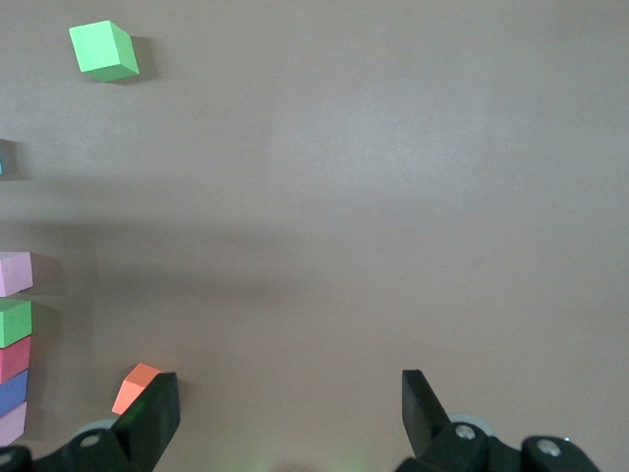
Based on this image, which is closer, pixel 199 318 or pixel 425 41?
pixel 425 41

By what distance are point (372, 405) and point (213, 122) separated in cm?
56.5

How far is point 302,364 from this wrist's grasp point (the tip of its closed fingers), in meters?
0.540

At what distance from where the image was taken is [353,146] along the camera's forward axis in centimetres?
61.4

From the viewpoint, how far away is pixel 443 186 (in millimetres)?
623

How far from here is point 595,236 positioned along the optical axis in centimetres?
63.2

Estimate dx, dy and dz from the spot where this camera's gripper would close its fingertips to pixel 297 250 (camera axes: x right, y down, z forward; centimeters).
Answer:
(-2.2, -3.8, 48.0)

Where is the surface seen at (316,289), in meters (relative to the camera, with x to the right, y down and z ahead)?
(0.000, 0.089, 0.655)

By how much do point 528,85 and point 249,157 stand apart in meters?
0.459

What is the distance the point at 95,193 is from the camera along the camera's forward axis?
633 mm

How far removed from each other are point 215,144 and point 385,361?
473 mm

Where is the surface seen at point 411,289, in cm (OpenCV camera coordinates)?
(16.2, 8.9, 65.2)

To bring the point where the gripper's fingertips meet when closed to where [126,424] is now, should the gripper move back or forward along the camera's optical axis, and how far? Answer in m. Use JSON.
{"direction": "back", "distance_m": 0.050}

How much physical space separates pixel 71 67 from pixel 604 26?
836mm

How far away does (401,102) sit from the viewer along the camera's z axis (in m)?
0.602

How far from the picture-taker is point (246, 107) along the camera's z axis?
0.607m

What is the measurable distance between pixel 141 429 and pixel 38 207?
2.222 feet

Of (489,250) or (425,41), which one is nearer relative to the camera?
(425,41)

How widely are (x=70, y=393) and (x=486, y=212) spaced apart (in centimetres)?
81.0

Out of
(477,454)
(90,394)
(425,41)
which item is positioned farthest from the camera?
(90,394)

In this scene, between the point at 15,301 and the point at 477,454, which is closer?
the point at 477,454

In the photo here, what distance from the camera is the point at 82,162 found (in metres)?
0.625

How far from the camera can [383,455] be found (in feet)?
2.311

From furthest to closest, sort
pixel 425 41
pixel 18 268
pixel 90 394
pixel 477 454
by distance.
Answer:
1. pixel 90 394
2. pixel 18 268
3. pixel 425 41
4. pixel 477 454

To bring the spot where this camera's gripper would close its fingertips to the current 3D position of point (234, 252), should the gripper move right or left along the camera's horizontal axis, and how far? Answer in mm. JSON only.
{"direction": "left", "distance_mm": 129}

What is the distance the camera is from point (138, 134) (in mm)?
616

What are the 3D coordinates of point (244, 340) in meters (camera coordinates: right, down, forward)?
(-0.129, 0.182, 0.672)
